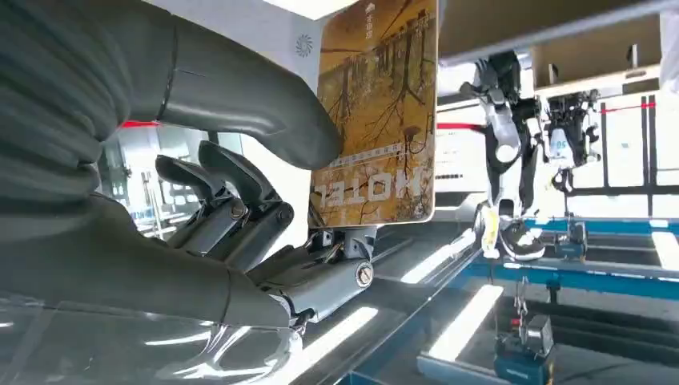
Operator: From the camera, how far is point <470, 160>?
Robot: Around 7.37 meters
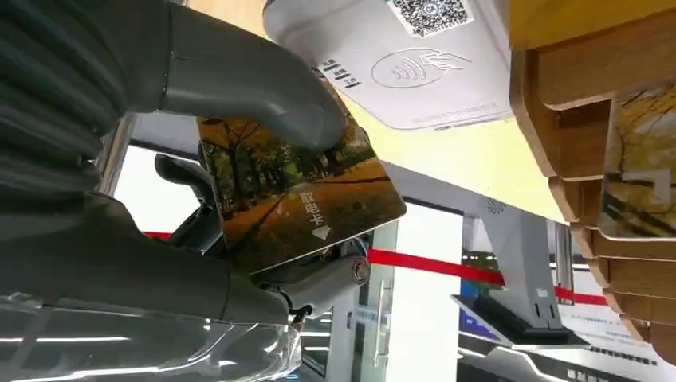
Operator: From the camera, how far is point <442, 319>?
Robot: Around 3.67 meters
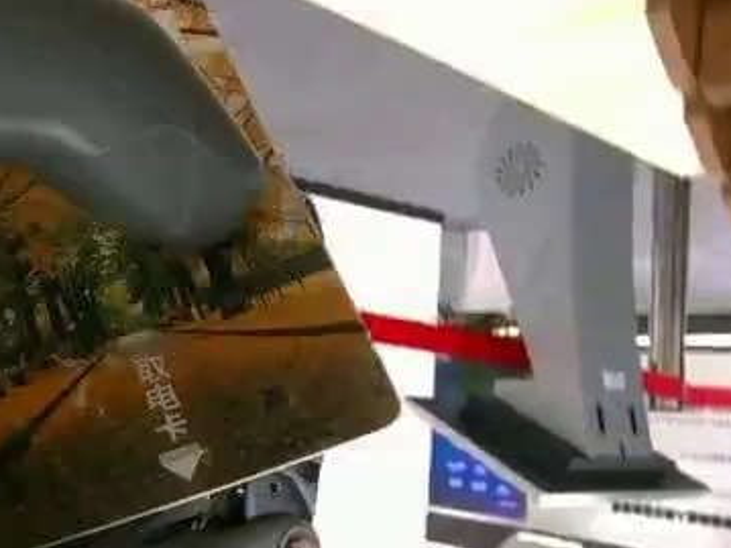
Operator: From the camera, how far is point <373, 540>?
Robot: Around 3.84 meters
